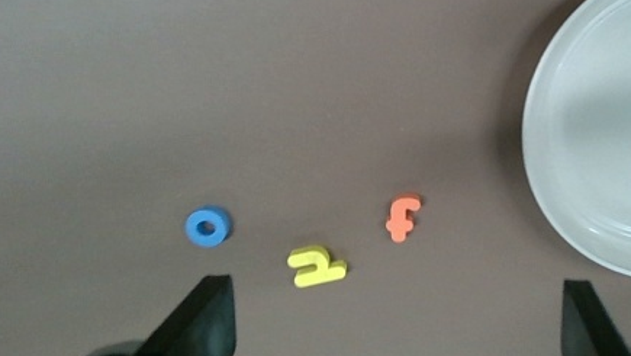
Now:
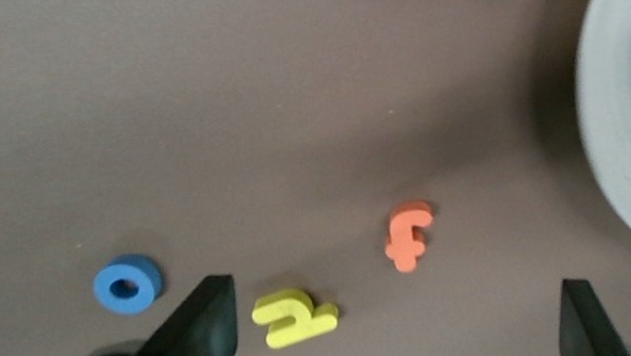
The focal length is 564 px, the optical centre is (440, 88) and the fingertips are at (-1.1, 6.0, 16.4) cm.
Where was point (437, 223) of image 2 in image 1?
[424, 210]
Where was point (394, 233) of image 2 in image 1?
[393, 212]
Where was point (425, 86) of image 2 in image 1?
[426, 117]
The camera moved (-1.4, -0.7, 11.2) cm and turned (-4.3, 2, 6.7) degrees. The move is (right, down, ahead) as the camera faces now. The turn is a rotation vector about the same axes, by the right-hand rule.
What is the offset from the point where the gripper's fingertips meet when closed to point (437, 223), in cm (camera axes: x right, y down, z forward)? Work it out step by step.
Match in image 1: (424, 210)
Lens distortion: small
Without the rotation = (424, 210) rotated by (4.3, -2, -6.7) degrees = (416, 169)
Disparity in y = 169 - 223 = -54 px
Pixels from centre = 169 - 88 = 81 px
Depth = (focal length × move down - pixels from centre × move ahead) / disparity = (564 × (-0.7) - 81 × 11.2) / (-54) = (-394.8 - 907.2) / (-54) = -1302 / (-54) = 24.1 cm
Right of the camera = (x - centre x) × depth / focal length = (437 - 440) × 24.1 / 564 = -0.1 cm
Down from the camera = (y - centre y) × depth / focal length = (223 - 88) × 24.1 / 564 = 5.8 cm
From the fingertips = (right, down, depth) - fingertips = (-0.1, 5.8, 24.1) - (-1.1, 6.0, 16.4) = (1.0, -0.2, 7.7) cm
Would closing now pinch that exact spot? no
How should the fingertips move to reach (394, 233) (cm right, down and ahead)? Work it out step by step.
Match in image 1: (393, 212)
Lens distortion: small
Without the rotation = (393, 212) rotated by (4.3, -2, -6.7) degrees = (386, 174)
Disparity in y = 174 - 233 = -59 px
Pixels from centre = 174 - 88 = 86 px
Depth = (focal length × move down - pixels from centre × move ahead) / disparity = (564 × (-0.7) - 86 × 11.2) / (-59) = (-394.8 - 963.2) / (-59) = -1358 / (-59) = 23.0 cm
Right of the camera = (x - centre x) × depth / focal length = (394 - 440) × 23.0 / 564 = -1.9 cm
Down from the camera = (y - centre y) × depth / focal length = (233 - 88) × 23.0 / 564 = 5.9 cm
From the fingertips = (right, down, depth) - fingertips = (-1.9, 5.9, 23.0) - (-1.1, 6.0, 16.4) = (-0.8, -0.1, 6.6) cm
Would closing now pinch that exact spot? no
